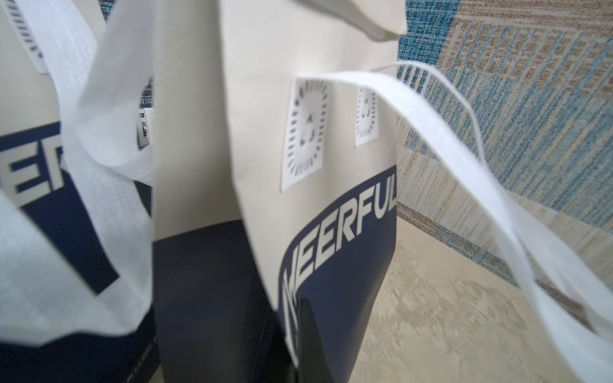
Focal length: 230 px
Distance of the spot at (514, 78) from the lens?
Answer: Approx. 34.4 cm.
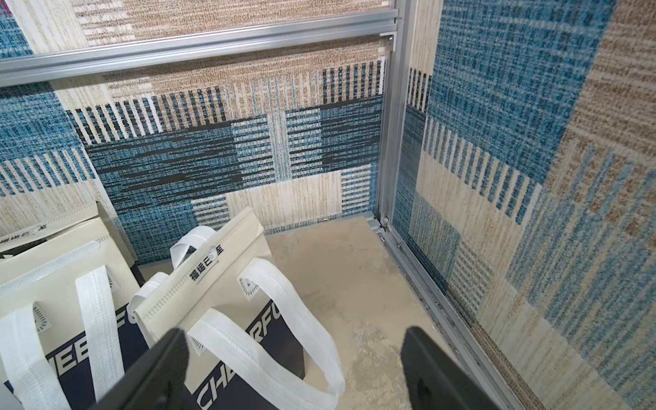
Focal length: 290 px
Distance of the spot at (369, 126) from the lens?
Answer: Approx. 60.7 cm.
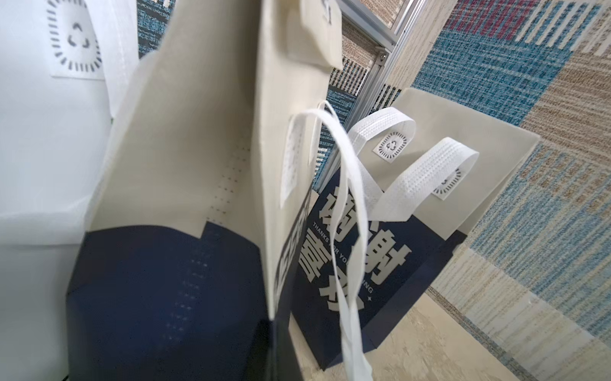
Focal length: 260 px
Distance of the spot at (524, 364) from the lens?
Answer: Approx. 50.2 cm.
